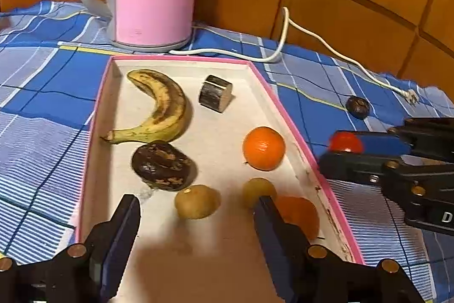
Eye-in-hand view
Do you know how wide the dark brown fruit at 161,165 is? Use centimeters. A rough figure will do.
5 centimeters or so.
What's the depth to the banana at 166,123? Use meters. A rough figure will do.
Looks like 0.24 meters.
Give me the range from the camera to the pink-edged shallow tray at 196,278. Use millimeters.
Maybe 155 millimeters.
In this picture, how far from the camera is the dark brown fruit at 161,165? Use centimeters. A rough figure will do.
Maybe 18 centimeters.
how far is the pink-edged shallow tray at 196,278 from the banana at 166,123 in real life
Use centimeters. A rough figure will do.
Somewhere around 14 centimeters.
